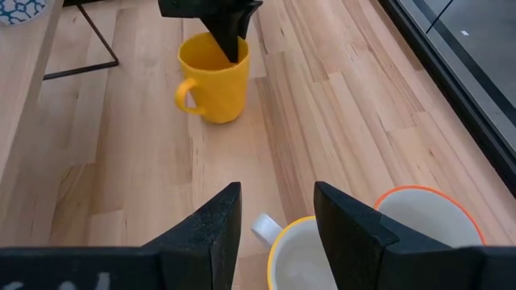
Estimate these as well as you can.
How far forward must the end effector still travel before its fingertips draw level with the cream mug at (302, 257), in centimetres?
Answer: 13.6 cm
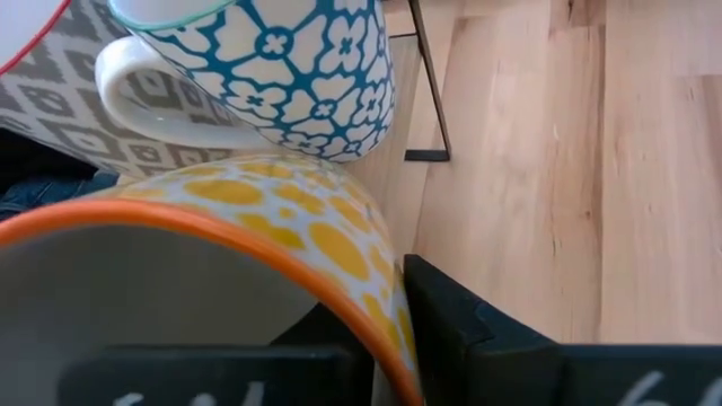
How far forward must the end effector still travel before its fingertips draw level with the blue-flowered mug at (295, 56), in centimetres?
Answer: 3.1 cm
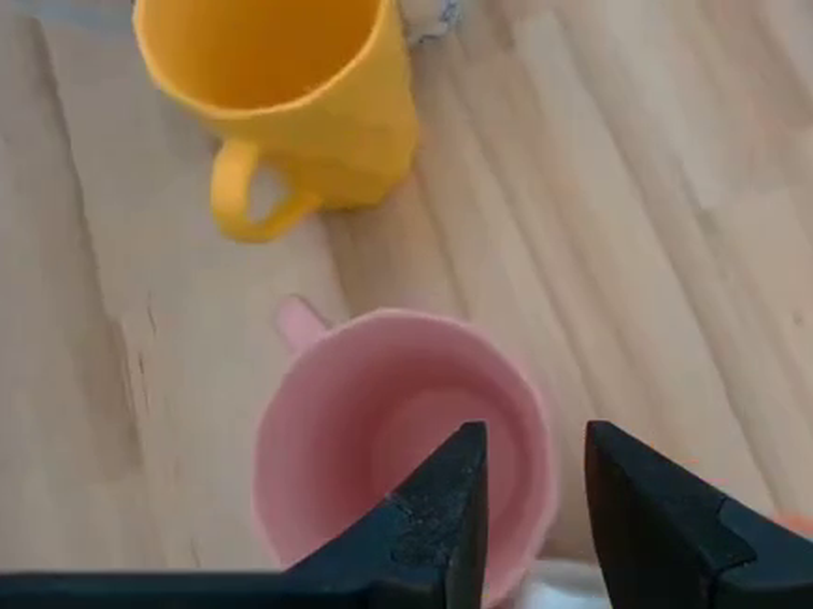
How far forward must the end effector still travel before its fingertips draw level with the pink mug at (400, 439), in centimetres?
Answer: 13.2 cm
